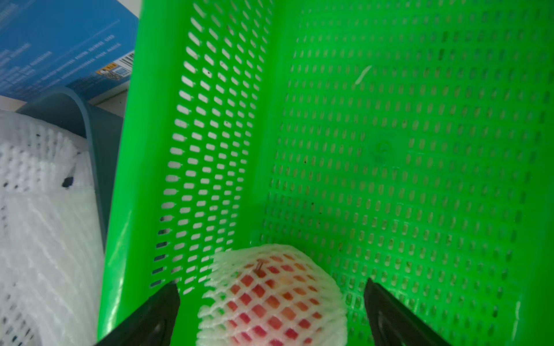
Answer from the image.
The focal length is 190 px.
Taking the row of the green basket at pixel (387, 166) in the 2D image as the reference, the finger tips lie below it.
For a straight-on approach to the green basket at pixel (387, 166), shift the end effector 0.086 metres to the right and 0.031 metres up.
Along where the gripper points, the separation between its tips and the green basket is 0.074 metres.
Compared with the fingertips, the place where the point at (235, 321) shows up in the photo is lower.
